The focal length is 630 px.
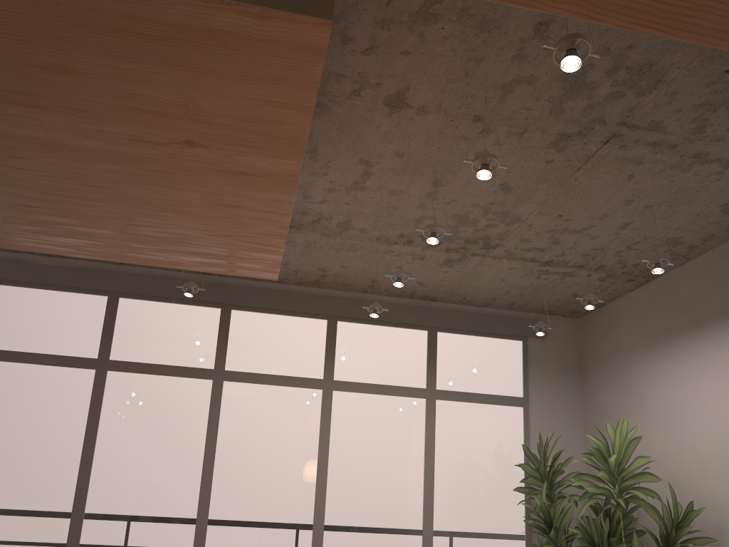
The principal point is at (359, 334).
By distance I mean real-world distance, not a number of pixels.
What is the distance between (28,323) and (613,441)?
501 cm

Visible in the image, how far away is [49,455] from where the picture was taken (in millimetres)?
5346

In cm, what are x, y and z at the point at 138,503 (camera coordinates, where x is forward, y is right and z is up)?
(539, -190, -145)

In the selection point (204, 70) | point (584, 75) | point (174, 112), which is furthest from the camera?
point (584, 75)

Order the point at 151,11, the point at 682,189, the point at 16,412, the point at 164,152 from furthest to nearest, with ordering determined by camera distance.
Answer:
the point at 16,412 → the point at 682,189 → the point at 164,152 → the point at 151,11

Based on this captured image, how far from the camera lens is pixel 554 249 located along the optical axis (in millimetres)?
5004

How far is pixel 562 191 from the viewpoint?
4111 mm

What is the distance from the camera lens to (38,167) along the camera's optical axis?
102 inches

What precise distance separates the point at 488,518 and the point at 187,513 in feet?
9.08

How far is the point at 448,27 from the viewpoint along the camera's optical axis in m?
2.77

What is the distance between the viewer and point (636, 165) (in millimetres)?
3760

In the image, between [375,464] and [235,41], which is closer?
[235,41]

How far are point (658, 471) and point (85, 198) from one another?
473cm

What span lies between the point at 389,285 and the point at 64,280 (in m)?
2.97

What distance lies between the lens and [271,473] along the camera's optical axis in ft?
18.6

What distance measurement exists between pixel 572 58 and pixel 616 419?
4323mm

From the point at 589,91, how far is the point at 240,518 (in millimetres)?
4300

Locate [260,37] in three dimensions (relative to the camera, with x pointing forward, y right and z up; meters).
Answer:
(1.80, -0.28, 0.85)

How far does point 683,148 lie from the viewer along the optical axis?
11.7ft

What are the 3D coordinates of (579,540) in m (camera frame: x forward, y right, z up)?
(4.69, 1.64, -1.54)

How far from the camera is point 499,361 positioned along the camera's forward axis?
6378 mm

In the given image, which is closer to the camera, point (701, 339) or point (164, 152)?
point (164, 152)
